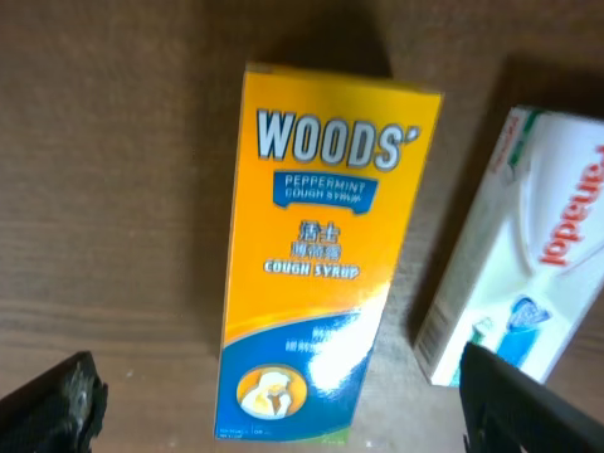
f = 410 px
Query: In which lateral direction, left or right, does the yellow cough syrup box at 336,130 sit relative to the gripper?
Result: right
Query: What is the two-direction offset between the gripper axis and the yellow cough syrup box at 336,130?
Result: right 0.8 inches, then up 1.9 inches
